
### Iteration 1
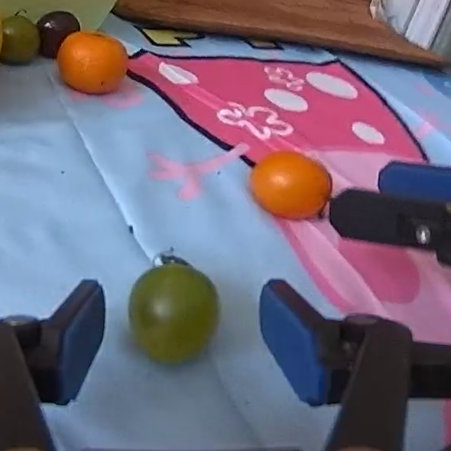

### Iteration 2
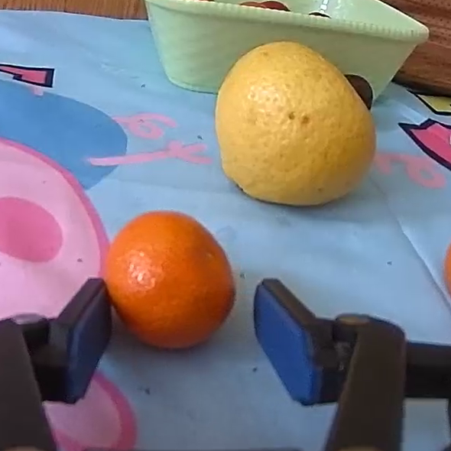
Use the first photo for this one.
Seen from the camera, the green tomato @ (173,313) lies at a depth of 16 cm.
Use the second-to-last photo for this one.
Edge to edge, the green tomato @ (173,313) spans 3 cm.
